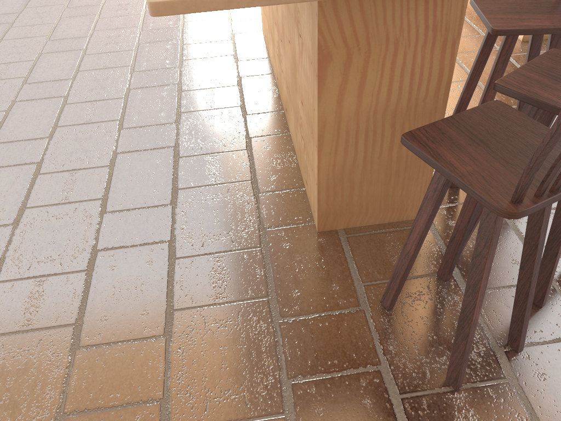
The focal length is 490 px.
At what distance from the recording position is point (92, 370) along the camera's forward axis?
1.88 metres

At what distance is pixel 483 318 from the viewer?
77.2 inches

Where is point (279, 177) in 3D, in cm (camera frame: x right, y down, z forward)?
(0, -18, 270)

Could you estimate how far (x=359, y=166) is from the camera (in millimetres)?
2135

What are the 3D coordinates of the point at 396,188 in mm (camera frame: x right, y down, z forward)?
(537, -103, 2251)

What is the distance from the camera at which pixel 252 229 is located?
2.41 metres

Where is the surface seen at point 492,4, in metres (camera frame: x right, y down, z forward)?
(0.95, -0.92, 2.18)

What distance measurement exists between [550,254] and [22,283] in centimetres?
225

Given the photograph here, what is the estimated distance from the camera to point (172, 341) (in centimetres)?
195

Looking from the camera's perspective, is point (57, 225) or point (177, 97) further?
point (177, 97)

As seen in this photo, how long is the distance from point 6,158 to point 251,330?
2.03 metres

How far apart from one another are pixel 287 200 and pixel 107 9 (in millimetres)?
3486

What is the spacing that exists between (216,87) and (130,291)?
1.85 m

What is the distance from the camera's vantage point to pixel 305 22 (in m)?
1.94

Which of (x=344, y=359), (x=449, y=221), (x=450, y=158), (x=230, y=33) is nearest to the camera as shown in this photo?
(x=450, y=158)

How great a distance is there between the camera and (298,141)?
2.65m

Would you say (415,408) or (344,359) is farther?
(344,359)

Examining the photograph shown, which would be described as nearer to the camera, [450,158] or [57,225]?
[450,158]

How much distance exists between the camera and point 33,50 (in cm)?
418

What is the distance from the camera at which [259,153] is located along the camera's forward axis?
2.89 metres

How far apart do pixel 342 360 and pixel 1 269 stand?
1.64 m

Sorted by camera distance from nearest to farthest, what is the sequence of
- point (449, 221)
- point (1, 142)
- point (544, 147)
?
point (544, 147) → point (449, 221) → point (1, 142)

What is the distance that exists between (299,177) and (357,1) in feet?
3.87
